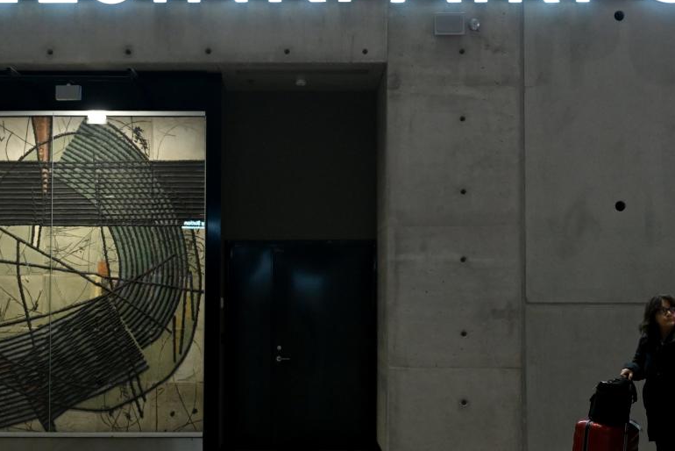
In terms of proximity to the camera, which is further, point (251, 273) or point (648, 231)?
point (251, 273)

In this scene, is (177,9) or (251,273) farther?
(251,273)

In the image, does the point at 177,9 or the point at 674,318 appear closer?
the point at 674,318

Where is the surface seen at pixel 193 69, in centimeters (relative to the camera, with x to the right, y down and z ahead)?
(-127, -137, 1022)

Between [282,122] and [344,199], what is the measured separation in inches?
41.1

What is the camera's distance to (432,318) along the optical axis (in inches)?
387

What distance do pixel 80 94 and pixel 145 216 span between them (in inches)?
48.1

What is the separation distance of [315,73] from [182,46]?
1242mm

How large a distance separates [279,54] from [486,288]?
267 centimetres

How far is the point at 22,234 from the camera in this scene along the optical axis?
10246 mm

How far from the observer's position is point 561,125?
32.4 feet

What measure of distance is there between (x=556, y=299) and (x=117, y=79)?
14.1 ft

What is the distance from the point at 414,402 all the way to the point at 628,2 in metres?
3.89

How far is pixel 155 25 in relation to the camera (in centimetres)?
992

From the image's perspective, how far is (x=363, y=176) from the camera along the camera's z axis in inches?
479

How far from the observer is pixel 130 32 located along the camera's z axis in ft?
32.5

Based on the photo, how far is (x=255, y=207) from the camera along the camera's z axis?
12.2 metres

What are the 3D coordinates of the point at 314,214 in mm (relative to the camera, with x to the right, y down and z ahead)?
(-244, -116, 12165)

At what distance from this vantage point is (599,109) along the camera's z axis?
9.89 metres

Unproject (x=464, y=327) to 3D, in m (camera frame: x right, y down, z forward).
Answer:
(1.07, 0.87, 9.83)

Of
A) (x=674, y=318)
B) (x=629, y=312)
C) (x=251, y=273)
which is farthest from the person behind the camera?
(x=251, y=273)

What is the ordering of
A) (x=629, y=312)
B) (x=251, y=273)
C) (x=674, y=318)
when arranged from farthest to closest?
(x=251, y=273) → (x=629, y=312) → (x=674, y=318)

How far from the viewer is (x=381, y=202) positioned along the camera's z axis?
10.7 metres
